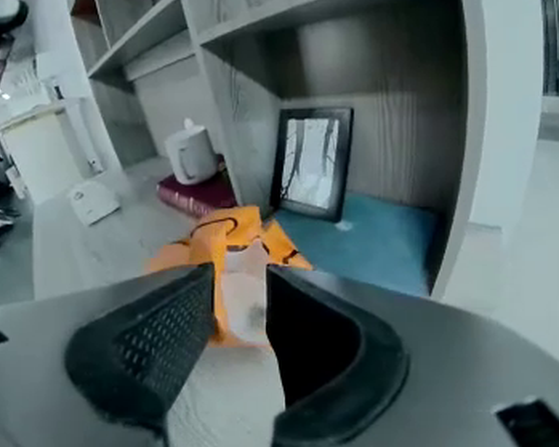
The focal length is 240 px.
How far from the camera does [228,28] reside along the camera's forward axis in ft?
0.571

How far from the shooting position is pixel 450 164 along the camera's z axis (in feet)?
0.872

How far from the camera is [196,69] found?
40.6 cm

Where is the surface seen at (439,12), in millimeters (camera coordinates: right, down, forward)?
(175, -195, 166)

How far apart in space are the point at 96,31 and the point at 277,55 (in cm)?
67.0

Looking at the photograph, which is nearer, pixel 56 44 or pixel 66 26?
pixel 66 26

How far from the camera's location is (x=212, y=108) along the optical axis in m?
0.257

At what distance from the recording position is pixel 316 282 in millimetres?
99

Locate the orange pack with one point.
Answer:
[221, 242]

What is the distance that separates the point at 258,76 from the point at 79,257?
1.432 feet

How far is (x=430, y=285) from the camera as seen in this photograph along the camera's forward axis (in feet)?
0.763

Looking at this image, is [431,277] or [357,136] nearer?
[431,277]

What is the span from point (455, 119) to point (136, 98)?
841mm

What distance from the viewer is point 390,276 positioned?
0.252 meters

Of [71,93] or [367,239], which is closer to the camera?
[367,239]

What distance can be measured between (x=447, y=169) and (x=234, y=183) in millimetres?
273

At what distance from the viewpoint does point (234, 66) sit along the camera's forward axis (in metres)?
0.252

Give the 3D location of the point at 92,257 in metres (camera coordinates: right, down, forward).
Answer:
(-0.316, 0.077, 0.357)
